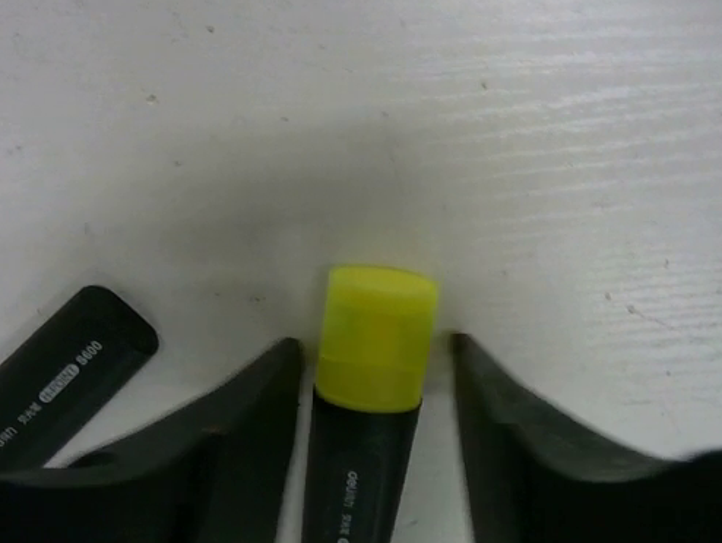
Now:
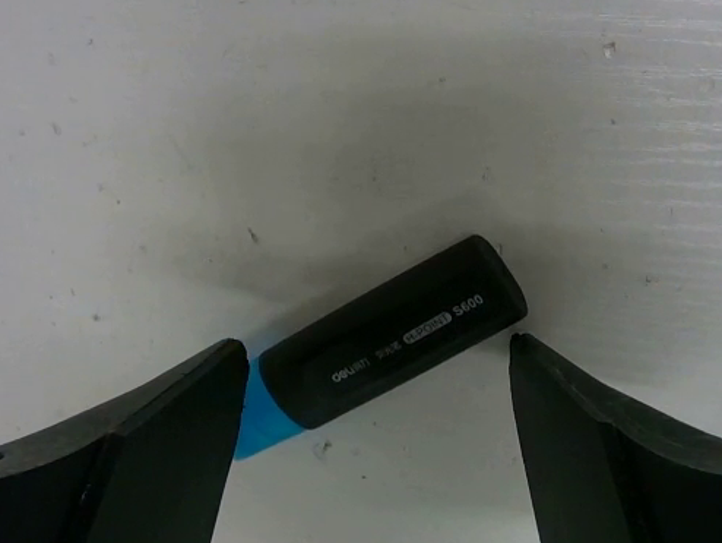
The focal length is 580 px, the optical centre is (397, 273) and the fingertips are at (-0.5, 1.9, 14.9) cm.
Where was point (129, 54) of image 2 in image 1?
out of view
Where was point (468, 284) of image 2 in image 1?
[82, 334]
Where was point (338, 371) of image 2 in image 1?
out of view
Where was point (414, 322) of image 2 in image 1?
[44, 381]
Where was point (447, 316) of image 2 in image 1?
[74, 368]
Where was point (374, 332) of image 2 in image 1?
[12, 400]
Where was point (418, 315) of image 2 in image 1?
[47, 373]
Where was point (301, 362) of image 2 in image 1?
out of view
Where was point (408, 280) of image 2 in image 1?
[34, 340]
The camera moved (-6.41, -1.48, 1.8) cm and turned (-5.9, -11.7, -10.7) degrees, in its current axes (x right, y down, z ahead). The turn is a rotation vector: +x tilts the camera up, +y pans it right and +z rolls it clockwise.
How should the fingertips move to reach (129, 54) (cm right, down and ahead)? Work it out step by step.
In image 1: out of view, so can't triangulate
Depth ~ 14.9 cm
Right of the camera = (x - centre x) * depth / focal length = (129 - 397) * 14.9 / 580 = -6.9 cm
Down from the camera = (y - centre y) * depth / focal length = (54 - 273) * 14.9 / 580 = -5.6 cm
Offset = (right, down, depth) - fingertips = (-6.9, -5.6, 14.9) - (-0.5, 1.9, 14.9) = (-6.4, -7.5, 0.0) cm
Between the fingers? no
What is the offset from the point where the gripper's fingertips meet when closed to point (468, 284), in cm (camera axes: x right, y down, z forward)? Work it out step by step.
In image 1: (82, 334)
Lens distortion: small
Corrected for the turn = (82, 334) rotated by (5.9, 11.7, 10.7) degrees = (222, 228)
Shift in x = 222 - 468 = -246 px
Pixels from centre = 222 - 397 = -175 px
Depth = (focal length * move right - pixels from centre * move ahead) / shift = (580 * (-6.41) - (-175) * 1.8) / (-246) = (-3717.8 - (-315)) / (-246) = -3402.8 / (-246) = 13.8 cm
Right of the camera = (x - centre x) * depth / focal length = (468 - 397) * 13.8 / 580 = 1.7 cm
Down from the camera = (y - centre y) * depth / focal length = (284 - 273) * 13.8 / 580 = 0.3 cm
Offset = (right, down, depth) - fingertips = (1.7, 0.3, 13.8) - (-0.5, 1.9, 14.9) = (2.2, -1.6, -1.1) cm
Between the fingers? no
